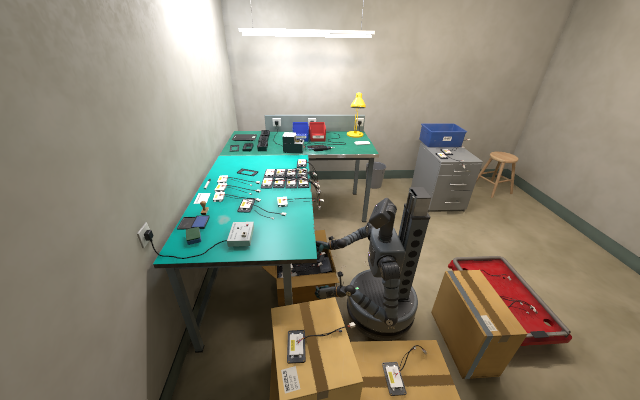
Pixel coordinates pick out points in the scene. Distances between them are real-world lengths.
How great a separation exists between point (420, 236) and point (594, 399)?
1.285 metres

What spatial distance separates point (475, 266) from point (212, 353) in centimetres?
195.4

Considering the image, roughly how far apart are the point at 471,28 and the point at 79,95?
11.067ft

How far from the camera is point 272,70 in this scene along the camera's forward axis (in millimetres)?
2979

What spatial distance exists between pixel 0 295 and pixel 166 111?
1104 mm

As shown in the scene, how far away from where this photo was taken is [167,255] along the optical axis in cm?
133.2

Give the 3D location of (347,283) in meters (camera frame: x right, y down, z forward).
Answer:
(0.212, 0.645, 2.189)

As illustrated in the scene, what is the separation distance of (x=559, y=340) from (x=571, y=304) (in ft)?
1.859

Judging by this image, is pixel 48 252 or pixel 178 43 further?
pixel 178 43

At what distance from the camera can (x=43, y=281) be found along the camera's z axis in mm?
777

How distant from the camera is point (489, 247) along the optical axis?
2.586 metres

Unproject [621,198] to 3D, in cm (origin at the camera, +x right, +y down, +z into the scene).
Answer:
(261.1, -1.3, 245.4)

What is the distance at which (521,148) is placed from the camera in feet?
11.646

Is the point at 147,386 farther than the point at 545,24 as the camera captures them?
No

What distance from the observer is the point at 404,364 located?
1372 millimetres

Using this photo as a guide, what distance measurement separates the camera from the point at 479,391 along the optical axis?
1550 millimetres

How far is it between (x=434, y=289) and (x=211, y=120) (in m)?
2.198

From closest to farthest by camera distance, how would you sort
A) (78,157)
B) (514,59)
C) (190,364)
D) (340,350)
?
(78,157) < (340,350) < (190,364) < (514,59)

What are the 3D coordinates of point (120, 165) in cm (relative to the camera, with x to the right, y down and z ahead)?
(-78.9, -13.6, 112.0)

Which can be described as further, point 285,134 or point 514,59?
point 514,59

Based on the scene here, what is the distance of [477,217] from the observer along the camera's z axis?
2.999 meters

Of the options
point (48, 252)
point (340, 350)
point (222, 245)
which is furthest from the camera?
point (222, 245)

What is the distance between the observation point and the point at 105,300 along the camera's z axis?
3.347 feet
